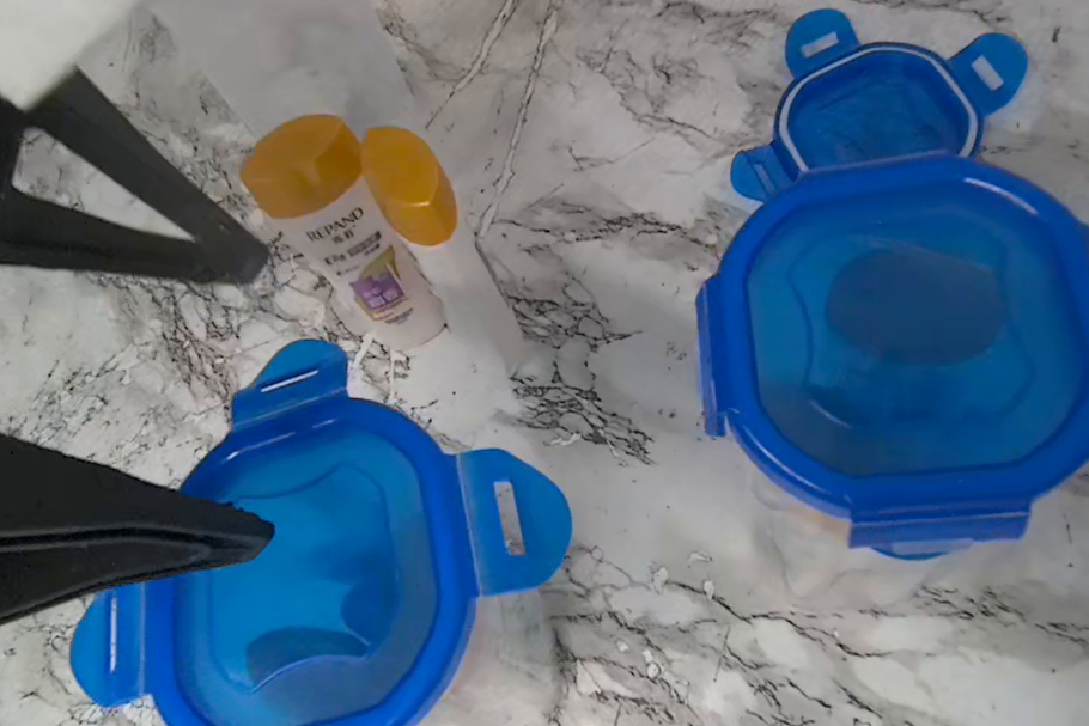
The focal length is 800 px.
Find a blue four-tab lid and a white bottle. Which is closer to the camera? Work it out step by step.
Blue four-tab lid: pixel (916, 357), depth ≈ 18.0 cm
White bottle: pixel (302, 172), depth ≈ 27.9 cm
Comparison: 18.0 < 27.9
Closer to the camera: blue four-tab lid
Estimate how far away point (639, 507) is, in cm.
33.2
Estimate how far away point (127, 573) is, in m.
0.17
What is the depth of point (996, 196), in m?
0.18
